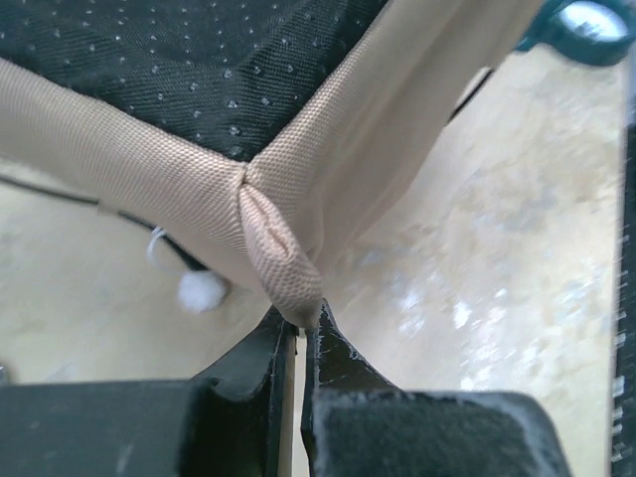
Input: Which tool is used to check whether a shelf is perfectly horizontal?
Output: A spirit level
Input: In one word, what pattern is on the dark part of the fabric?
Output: Dots
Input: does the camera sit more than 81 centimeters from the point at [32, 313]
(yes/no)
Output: no
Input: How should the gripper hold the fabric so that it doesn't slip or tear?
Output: With a gentle but firm pinch
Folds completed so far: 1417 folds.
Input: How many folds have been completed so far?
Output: 1417 folds have been completed so far.
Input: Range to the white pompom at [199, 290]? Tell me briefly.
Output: Around 37.5 centimeters.
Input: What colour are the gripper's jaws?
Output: The gripper's jaws are black.
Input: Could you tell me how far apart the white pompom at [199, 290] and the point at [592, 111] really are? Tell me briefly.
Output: Somewhere around 53.2 centimeters.
